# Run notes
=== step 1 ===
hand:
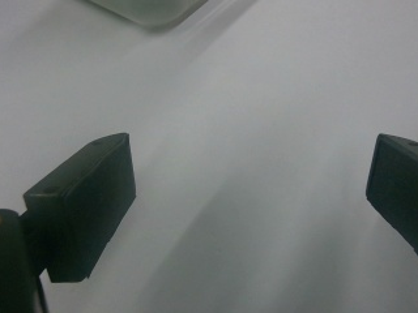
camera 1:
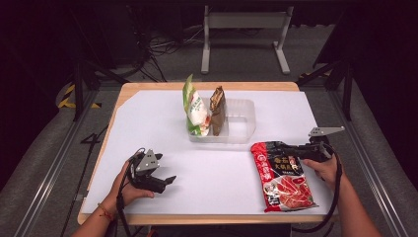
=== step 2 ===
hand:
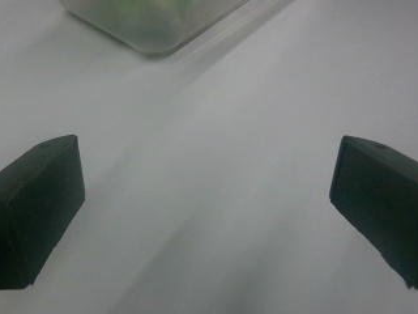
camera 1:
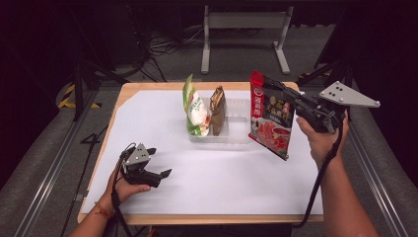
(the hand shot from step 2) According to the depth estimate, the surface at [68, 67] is 20 centimeters from the camera.
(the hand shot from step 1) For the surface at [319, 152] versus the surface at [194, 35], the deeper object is the surface at [194, 35].
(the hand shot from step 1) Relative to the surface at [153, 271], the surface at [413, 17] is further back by 5 centimeters.
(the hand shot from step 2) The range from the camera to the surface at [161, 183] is 15 centimeters.
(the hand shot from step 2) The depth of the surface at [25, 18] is 24 centimeters.
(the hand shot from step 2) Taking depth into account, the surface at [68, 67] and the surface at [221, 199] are 15 centimeters apart.
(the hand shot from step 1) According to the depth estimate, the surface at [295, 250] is 11 centimeters from the camera.
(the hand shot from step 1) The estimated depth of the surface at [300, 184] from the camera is 12 centimeters.
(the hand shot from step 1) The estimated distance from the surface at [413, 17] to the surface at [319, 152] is 12 centimeters.
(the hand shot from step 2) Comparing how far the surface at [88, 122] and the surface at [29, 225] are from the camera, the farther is the surface at [88, 122].
